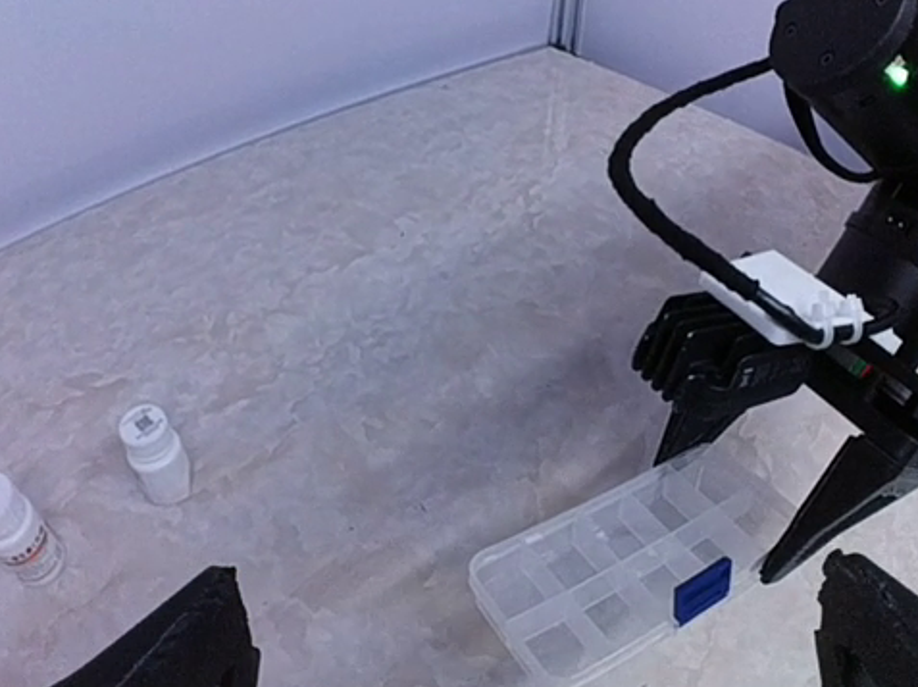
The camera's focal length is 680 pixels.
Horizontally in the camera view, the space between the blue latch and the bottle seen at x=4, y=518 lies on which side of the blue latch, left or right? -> left
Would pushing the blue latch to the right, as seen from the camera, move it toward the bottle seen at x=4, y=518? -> no
